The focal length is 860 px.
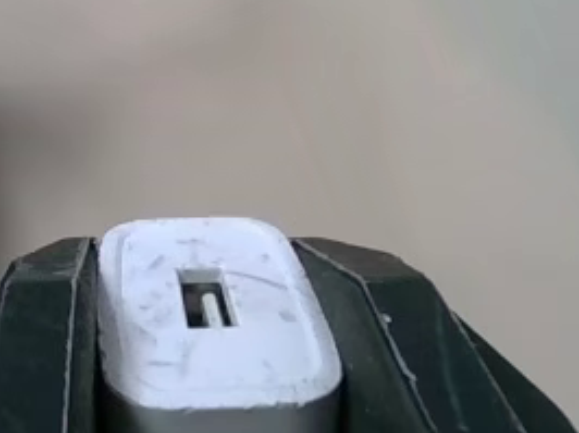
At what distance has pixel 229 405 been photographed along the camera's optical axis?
7.2cm

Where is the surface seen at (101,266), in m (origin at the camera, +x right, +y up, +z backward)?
(-0.019, -0.005, -0.086)

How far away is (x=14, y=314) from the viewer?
0.07m

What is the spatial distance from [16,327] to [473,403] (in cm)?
3.6

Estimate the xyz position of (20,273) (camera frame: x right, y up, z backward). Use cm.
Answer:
(-2.5, -0.5, -7.8)

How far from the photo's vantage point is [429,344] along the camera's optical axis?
73 mm

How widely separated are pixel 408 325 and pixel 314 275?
0.02m

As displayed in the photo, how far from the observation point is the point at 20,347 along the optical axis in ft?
0.22

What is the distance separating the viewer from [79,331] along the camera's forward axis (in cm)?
7.0

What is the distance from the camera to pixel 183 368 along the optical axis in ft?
0.24

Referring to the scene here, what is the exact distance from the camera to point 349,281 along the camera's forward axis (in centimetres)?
8.2

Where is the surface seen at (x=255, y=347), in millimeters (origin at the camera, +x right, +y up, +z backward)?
(-3, -12, -78)

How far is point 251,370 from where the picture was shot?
0.08 metres

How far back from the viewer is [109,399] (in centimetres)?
7.3
